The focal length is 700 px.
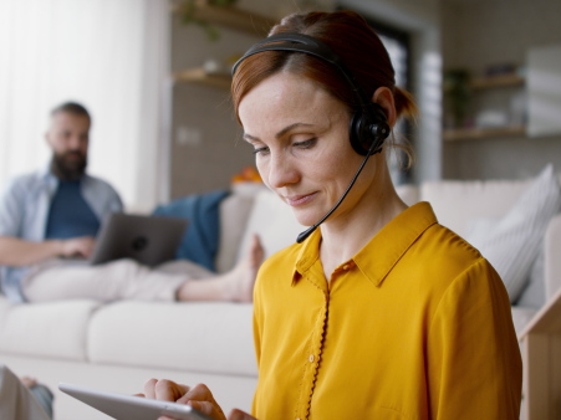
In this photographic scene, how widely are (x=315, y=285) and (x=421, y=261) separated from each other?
0.16 metres

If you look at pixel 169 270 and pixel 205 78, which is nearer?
pixel 169 270

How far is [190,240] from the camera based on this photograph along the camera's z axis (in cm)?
293

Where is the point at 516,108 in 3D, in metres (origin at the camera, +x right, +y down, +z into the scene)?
(2.13, -0.91, 6.39)

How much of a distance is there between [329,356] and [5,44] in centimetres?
333

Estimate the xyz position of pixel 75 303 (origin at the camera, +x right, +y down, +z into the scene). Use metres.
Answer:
(-0.68, 0.31, 2.31)

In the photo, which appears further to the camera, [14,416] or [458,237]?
[14,416]

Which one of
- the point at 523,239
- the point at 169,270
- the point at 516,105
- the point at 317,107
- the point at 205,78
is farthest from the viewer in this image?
the point at 516,105

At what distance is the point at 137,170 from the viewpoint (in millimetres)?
4398

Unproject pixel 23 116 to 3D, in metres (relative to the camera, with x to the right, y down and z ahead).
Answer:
(-1.38, -0.50, 3.73)

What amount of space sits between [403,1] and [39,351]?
510 centimetres

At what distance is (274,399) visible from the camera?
3.00ft

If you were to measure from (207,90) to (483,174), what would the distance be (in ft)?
10.2

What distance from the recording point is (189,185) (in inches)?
186

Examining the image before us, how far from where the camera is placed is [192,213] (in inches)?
117

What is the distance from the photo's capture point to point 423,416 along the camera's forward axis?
2.53ft

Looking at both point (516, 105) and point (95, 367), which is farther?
point (516, 105)

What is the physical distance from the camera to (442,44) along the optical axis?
6.72 m

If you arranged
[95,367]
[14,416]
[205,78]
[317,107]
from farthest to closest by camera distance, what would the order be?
1. [205,78]
2. [95,367]
3. [14,416]
4. [317,107]

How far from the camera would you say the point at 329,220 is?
2.95 feet

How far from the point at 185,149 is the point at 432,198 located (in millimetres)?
2691

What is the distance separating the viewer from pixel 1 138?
11.9ft

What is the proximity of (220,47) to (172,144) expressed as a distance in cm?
84
